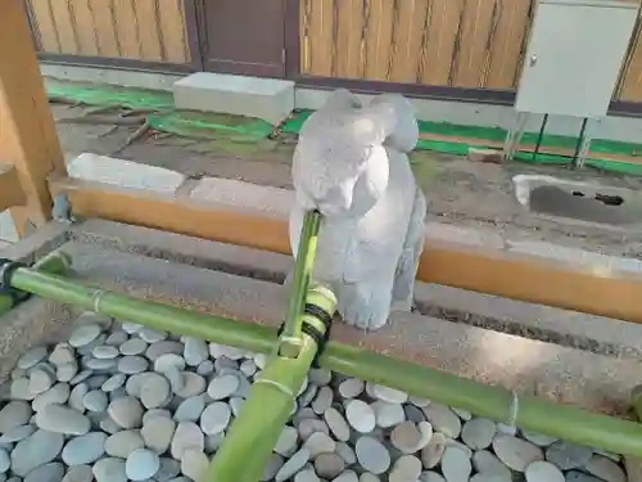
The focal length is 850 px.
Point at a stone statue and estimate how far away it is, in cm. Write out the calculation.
Pixel: (361, 202)
Endpoints: (348, 91), (374, 328)
Span in the image = √((374 − 348)² + (328 − 91)²) = 238 px
Actual span ≈ 48.8 cm
Depth = focal length × actual span / span in the image = 850 × 48.8 / 238 = 174.3 cm
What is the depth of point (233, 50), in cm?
377.8
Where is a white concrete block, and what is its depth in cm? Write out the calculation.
Pixel: (235, 95)
Endpoints: (173, 89), (293, 100)
Span in the image = √((293 − 173)² + (100 − 89)²) = 121 px
Actual span ≈ 51.1 cm
Depth = focal length × actual span / span in the image = 850 × 51.1 / 121 = 359.0 cm
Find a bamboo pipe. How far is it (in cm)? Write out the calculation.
Pixel: (301, 284)
Endpoints: (286, 355), (313, 211)
Span in the image = √((313 − 286)² + (355 − 211)²) = 147 px
Actual span ≈ 29.1 cm
Depth = focal length × actual span / span in the image = 850 × 29.1 / 147 = 168.3 cm
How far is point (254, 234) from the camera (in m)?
2.155
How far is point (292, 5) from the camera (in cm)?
357.5
